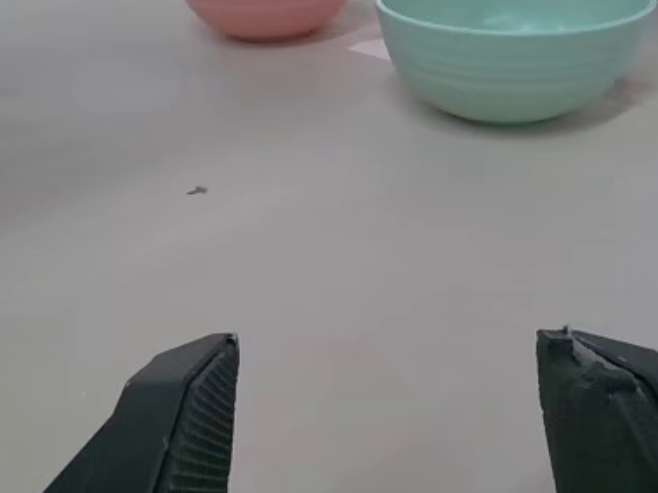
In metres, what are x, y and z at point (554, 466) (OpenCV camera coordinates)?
(0.032, 0.031, 0.095)

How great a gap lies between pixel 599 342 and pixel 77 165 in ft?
0.939

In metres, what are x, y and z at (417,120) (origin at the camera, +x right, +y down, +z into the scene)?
(0.045, -0.063, 0.349)

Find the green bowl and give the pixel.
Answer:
(514, 35)

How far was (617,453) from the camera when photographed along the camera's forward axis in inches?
2.81

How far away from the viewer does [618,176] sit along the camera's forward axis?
29.3 centimetres

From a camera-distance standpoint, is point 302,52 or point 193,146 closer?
point 193,146

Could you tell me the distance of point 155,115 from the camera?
1.212 feet

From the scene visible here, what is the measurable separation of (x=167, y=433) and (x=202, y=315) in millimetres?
157

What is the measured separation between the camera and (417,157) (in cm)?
31.5

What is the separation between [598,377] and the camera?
0.078 meters

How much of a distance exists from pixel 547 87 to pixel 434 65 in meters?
0.049

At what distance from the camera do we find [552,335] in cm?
9.9

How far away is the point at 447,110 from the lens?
0.326m

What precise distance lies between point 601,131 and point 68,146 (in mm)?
260

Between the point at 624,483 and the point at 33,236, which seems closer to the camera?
the point at 624,483

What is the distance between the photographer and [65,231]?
273mm

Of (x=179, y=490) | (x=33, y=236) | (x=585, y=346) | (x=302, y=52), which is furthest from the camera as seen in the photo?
(x=302, y=52)
